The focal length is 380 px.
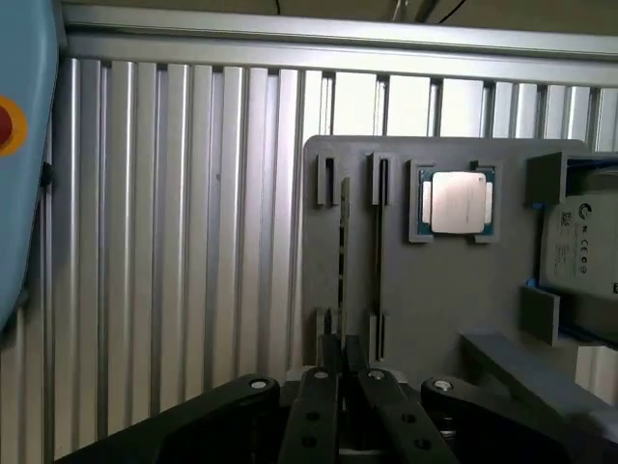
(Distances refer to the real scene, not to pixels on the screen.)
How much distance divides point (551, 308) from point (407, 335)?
9.5cm

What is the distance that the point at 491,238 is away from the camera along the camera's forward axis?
26.5cm

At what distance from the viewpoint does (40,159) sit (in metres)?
0.237

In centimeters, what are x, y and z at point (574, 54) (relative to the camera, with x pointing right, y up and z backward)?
(19.7, 13.5, -27.8)

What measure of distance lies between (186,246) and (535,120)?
0.276 meters

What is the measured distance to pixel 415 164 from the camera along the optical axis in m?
0.261

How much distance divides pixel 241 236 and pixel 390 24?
0.188 m

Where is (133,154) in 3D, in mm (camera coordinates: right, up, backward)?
(-127, 60, -276)

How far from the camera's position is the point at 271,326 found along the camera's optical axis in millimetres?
283

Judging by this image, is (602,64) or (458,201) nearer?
(458,201)

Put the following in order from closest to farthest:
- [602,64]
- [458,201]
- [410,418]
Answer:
[410,418]
[458,201]
[602,64]

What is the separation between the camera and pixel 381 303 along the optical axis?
0.264 m

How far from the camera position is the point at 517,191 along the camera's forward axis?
0.898 feet

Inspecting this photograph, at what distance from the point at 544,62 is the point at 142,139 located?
0.990ft

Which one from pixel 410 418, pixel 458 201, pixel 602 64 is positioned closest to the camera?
pixel 410 418

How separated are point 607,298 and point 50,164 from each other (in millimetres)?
370

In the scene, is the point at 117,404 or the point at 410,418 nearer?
the point at 410,418

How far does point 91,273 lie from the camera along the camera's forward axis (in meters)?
0.279

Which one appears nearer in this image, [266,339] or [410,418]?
[410,418]

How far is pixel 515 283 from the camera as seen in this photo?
27.8 centimetres

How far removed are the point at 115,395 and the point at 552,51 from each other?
413 millimetres

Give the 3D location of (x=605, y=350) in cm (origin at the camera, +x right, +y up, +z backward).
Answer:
(23.2, -8.9, -29.3)

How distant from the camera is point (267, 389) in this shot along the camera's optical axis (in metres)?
0.099
